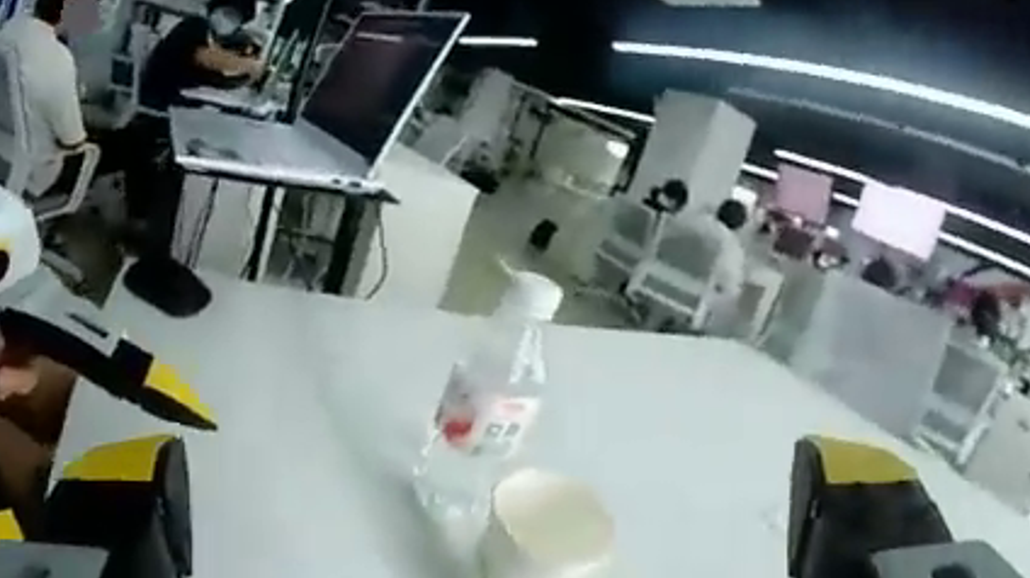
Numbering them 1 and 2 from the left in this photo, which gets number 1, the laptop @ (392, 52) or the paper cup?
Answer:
The laptop
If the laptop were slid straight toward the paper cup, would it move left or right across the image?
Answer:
Right
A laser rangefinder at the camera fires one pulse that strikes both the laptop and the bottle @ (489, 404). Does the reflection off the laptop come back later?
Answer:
Yes
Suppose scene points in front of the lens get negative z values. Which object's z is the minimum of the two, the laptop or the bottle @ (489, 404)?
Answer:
The laptop
